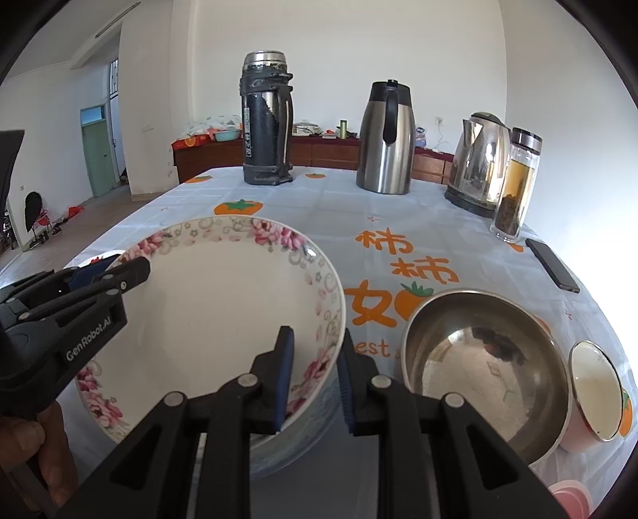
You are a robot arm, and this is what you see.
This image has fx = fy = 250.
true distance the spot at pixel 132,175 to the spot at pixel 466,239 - 431 centimetres
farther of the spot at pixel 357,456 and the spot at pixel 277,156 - the spot at pixel 277,156
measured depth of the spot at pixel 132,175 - 290 centimetres
